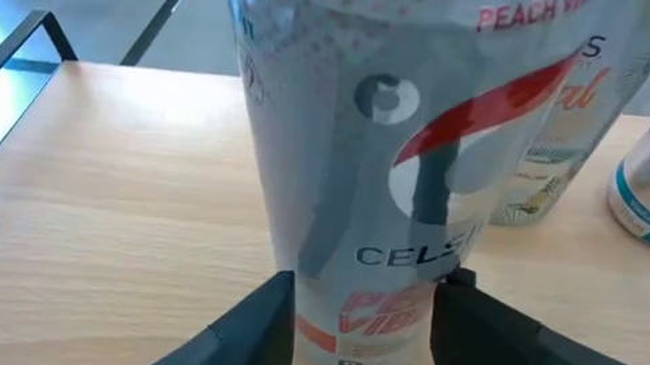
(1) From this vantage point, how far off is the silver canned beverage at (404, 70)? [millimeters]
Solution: ~56 millimeters.
